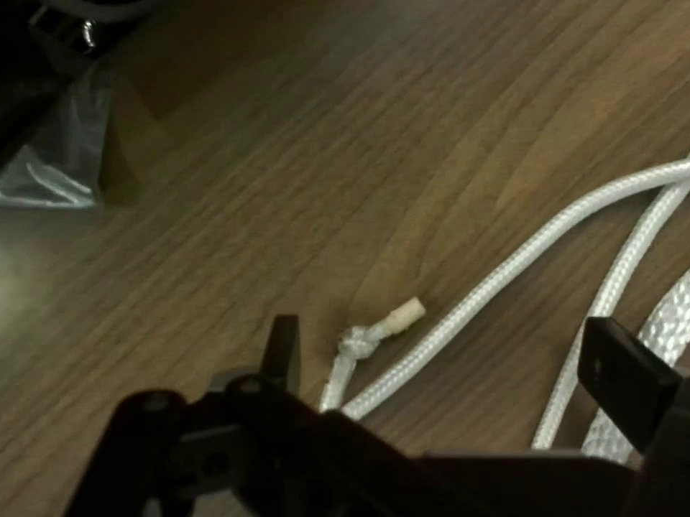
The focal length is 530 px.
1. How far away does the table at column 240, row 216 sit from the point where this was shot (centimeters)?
16.9 centimeters
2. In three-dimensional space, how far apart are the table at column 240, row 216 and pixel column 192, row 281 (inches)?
1.0 inches
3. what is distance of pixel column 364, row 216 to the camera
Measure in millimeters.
170 millimeters
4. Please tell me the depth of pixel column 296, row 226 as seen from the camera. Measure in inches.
6.7 inches
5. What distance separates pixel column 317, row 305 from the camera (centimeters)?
17.3 centimeters
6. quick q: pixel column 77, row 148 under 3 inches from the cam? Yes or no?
No
